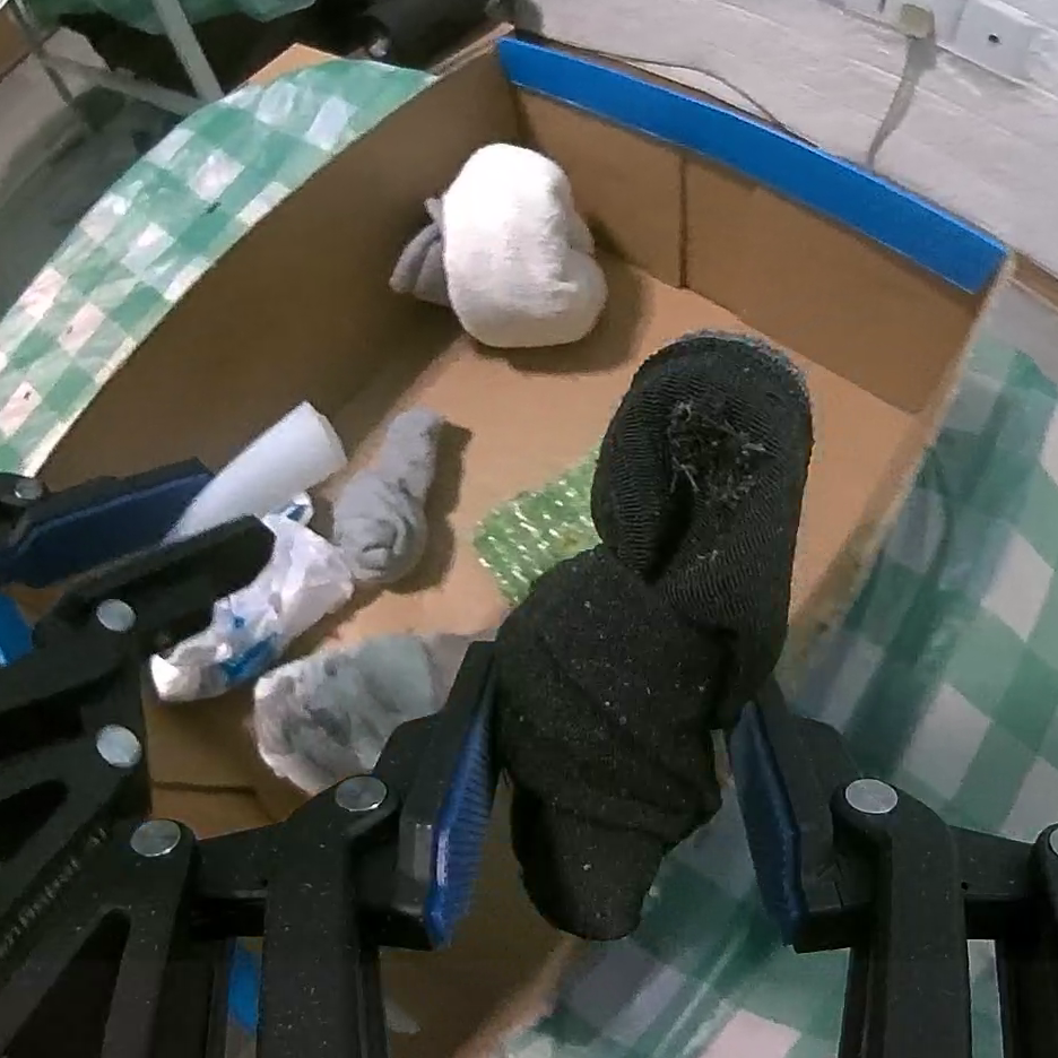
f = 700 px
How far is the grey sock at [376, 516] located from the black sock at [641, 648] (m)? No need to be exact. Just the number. 0.18
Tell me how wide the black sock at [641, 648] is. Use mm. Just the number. 36
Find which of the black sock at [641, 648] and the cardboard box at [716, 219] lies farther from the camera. cardboard box
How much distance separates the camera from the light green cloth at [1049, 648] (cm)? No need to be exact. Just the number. 24
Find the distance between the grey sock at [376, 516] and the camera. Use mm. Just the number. 251
